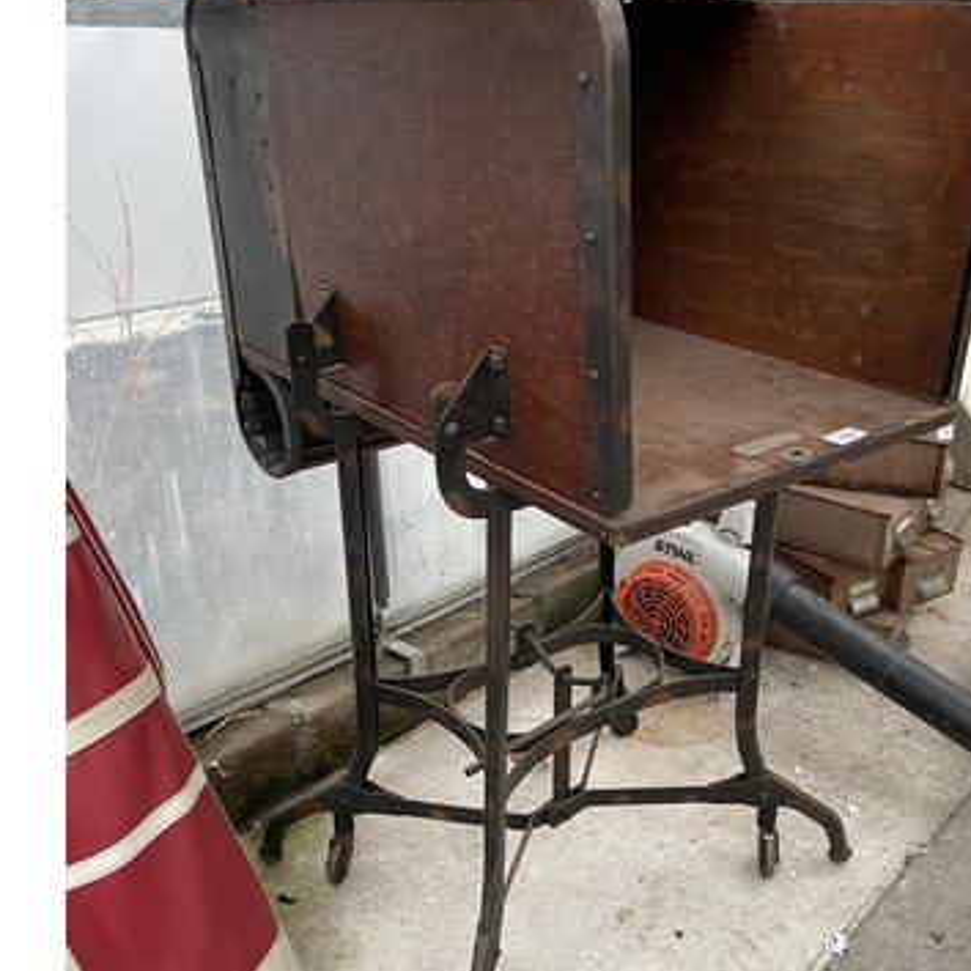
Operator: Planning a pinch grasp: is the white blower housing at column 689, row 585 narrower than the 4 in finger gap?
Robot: no
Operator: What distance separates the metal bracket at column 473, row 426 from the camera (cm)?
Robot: 125.0 cm
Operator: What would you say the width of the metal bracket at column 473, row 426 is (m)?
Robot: 0.061 m
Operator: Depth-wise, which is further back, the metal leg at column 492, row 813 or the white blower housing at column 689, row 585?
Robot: the white blower housing
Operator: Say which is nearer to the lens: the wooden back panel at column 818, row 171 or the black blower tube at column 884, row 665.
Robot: the wooden back panel
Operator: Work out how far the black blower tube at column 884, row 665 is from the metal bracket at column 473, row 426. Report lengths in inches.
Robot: 37.8 in
